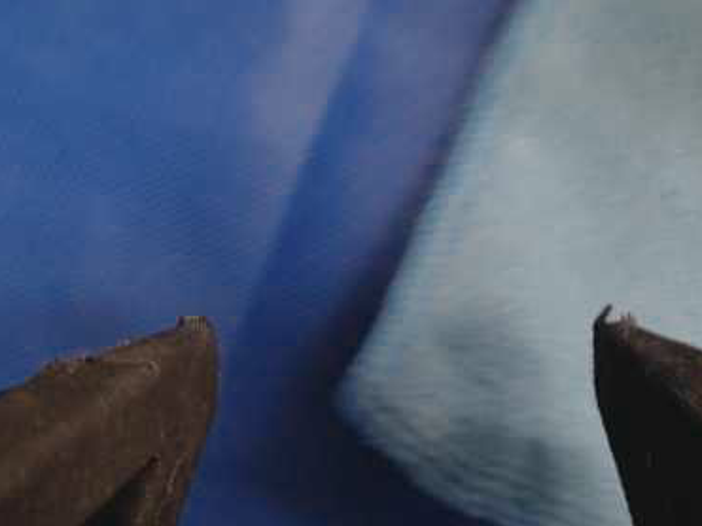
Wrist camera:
In this picture, how far from the camera is the surface at (173, 241)? Tell me briefly.
Roughly 18.7 cm from the viewpoint.
Find the distance between the surface at (188, 140) and the camera. Tell me briefly.
Roughly 19.5 cm.
When you look at this picture and think about how far things are from the camera, which would you say is nearer, the surface at (485, 320) or the surface at (649, 407)? Tell me briefly.
Going with the surface at (649, 407).
